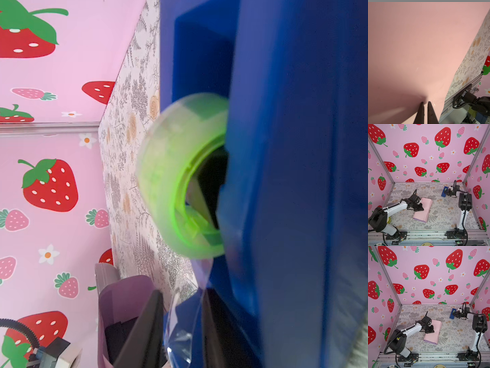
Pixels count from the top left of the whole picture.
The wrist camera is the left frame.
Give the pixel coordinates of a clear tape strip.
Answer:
[183, 330]

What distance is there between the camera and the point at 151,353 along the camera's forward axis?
69mm

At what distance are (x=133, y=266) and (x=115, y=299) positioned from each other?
12.7 centimetres

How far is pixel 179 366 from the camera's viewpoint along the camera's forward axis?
97 mm

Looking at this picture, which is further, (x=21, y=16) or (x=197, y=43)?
(x=21, y=16)

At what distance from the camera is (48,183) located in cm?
80.2

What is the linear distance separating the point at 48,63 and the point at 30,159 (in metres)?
0.450

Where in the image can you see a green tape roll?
(170, 172)

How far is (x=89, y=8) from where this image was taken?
0.312 m

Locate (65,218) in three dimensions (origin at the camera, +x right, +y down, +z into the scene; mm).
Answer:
(-423, 112, 823)

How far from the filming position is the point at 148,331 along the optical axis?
0.073 meters

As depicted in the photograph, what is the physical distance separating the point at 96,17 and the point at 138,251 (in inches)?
14.57

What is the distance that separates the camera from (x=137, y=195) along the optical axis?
40.3 centimetres

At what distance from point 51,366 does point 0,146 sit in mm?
687

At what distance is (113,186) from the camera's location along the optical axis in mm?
642

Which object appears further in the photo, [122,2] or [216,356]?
[122,2]

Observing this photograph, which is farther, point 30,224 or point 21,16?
point 30,224

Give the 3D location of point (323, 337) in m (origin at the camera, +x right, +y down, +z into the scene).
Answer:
(0.048, 0.049, 0.081)

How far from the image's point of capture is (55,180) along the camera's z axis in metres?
0.811
